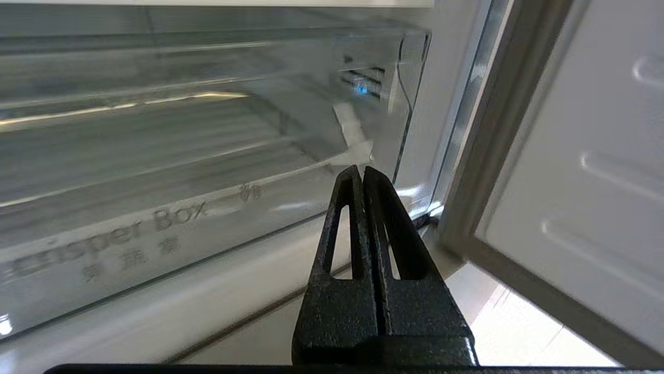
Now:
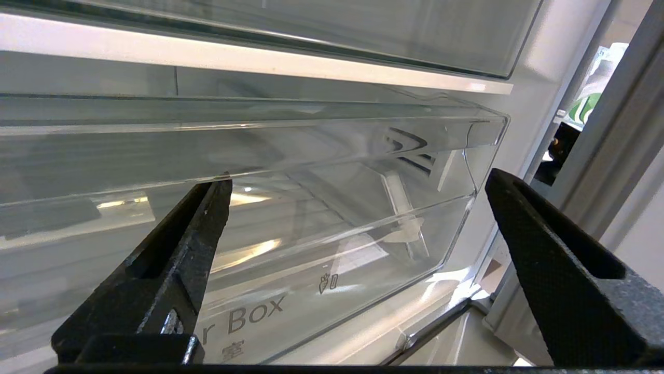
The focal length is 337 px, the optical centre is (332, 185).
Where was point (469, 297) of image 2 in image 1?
[427, 213]
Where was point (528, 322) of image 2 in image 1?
[462, 227]
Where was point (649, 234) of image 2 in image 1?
[539, 129]
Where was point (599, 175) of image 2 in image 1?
[505, 78]
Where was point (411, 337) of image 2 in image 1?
hidden
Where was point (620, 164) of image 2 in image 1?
[519, 65]
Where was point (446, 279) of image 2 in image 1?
[398, 195]
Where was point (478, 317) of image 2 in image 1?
[432, 230]
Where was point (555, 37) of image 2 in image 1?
out of view
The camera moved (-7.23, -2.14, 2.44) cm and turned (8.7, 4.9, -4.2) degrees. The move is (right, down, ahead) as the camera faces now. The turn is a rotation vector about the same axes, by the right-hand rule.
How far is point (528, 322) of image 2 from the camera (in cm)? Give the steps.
Match in image 1: (462, 227)
Lens distortion: small
Without the rotation = (462, 227) rotated by (-8.7, -4.9, 4.2) degrees = (428, 287)
Parallax in x = 428 - 528 = -100 px
Pixels from centre = 428 - 332 = 96 px
Depth = (focal length × move right - pixels from centre × move ahead) / parallax = (337 × (-7.23) - 96 × 2.44) / (-100) = (-2436.51 - 234.24) / (-100) = -2670.75 / (-100) = 26.7 cm
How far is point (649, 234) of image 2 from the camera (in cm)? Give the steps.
Match in image 1: (539, 129)
Lens distortion: too large to triangulate
Depth ≈ 18.6 cm
